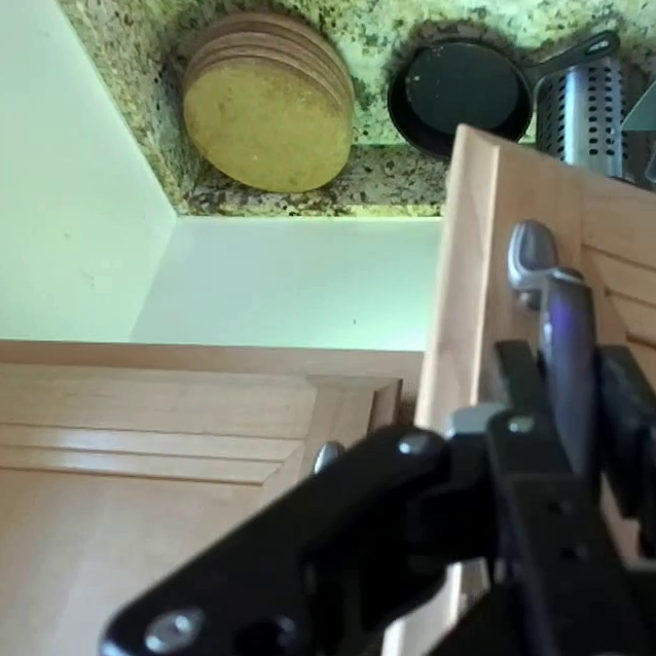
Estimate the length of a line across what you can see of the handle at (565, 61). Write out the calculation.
Actual size ≈ 10.3 cm
Edges: (527, 81), (618, 36)
Apparent size = √((618 − 527)² + (81 − 36)²) = 102 px
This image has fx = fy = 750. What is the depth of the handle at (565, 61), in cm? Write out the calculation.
Distance from the camera = focal length × actual size / apparent size = 750 × 10.3 / 102 = 75.7 cm
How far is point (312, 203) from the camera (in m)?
0.88
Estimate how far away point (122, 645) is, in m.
0.08
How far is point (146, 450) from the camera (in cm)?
35.5
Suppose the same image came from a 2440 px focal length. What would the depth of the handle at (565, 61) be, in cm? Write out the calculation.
Distance from the camera = focal length × actual size / apparent size = 2440 × 10.3 / 102 = 246.4 cm
